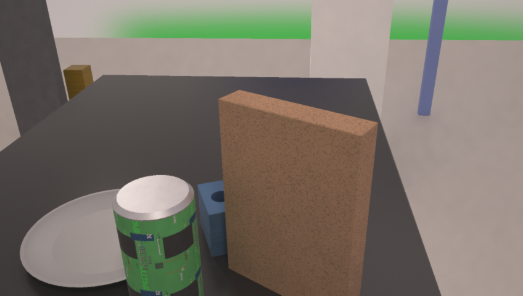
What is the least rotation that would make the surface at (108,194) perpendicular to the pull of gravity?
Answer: 25°
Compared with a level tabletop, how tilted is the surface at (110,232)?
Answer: 0°
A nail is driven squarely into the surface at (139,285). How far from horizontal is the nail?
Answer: 0°
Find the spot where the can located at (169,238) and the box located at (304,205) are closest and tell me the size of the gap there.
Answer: 4 cm
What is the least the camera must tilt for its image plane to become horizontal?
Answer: 64°
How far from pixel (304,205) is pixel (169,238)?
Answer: 11 cm
